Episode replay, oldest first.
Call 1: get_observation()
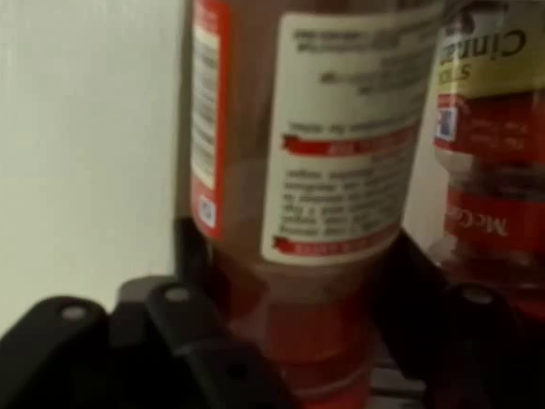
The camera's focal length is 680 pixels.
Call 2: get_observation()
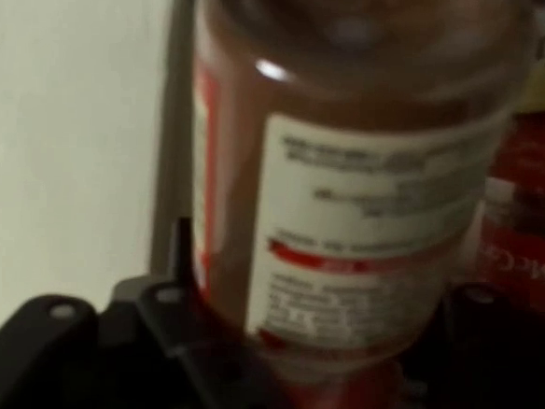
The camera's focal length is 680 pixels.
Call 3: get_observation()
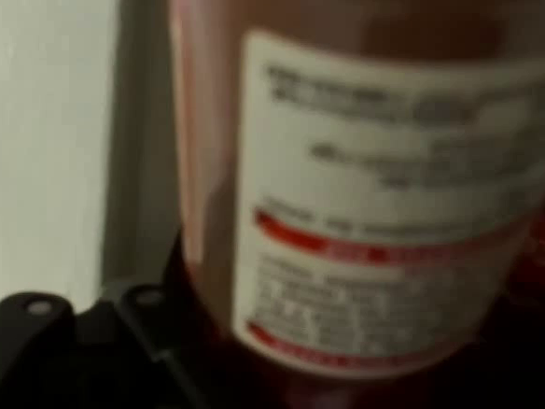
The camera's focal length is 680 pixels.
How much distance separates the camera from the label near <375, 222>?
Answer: Roughly 0.09 m
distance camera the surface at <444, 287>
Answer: Roughly 0.10 m
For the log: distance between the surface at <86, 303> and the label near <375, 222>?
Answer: Roughly 0.10 m
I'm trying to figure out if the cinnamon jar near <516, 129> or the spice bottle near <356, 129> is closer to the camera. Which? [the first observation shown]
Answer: The spice bottle
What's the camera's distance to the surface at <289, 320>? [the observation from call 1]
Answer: Roughly 0.15 m
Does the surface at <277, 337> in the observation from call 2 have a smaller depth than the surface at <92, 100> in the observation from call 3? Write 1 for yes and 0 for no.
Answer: 1
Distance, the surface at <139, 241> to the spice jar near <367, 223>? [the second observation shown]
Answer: Roughly 0.10 m
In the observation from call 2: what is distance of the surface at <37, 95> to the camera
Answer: Roughly 0.18 m
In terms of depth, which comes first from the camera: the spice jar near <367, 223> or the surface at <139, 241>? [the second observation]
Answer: The spice jar near <367, 223>
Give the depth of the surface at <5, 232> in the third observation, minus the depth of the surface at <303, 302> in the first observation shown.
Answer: 0.02 m
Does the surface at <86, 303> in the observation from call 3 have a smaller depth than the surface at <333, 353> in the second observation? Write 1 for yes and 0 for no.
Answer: 0
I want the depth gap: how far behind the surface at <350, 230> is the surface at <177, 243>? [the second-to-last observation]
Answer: Roughly 0.05 m
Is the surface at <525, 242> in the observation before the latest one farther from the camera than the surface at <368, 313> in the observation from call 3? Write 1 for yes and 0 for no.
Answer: 1
